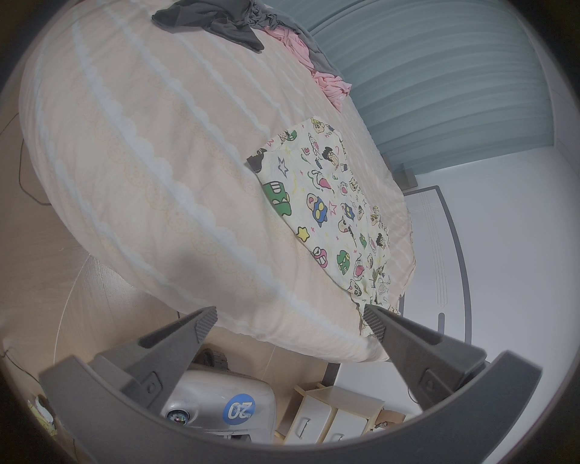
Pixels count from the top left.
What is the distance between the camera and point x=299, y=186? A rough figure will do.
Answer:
Close to 214 mm.
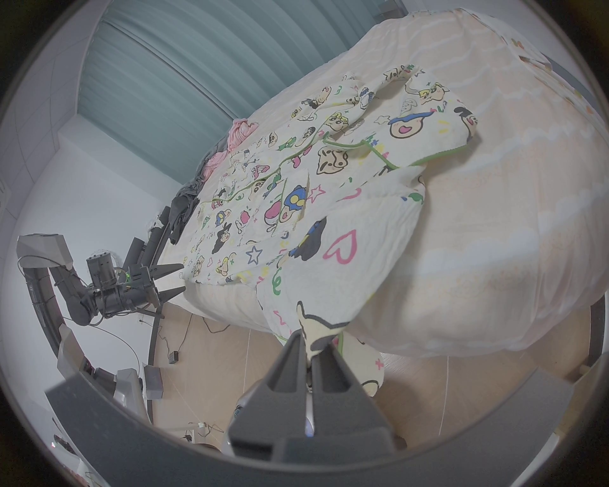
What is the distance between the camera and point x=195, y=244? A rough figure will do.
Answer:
Close to 389 mm.
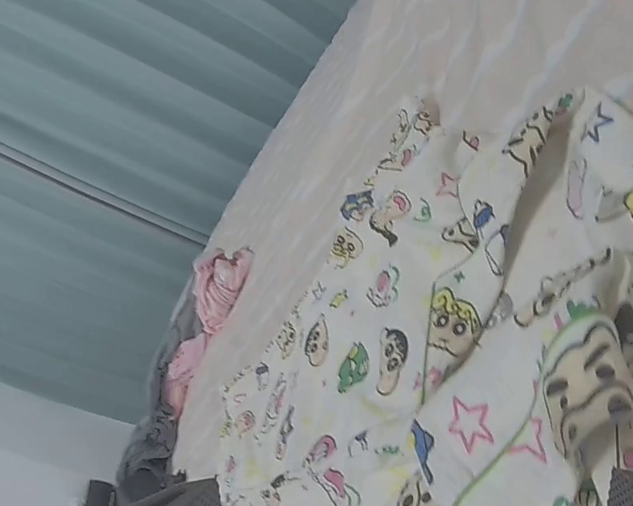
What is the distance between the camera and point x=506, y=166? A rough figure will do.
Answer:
Close to 233 mm.
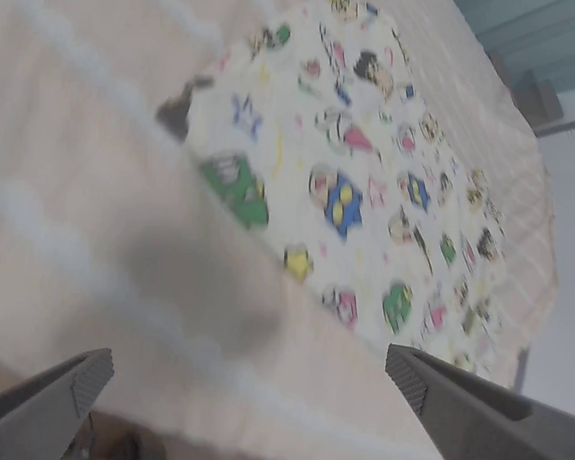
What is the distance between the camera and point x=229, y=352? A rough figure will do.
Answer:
Close to 154 mm.
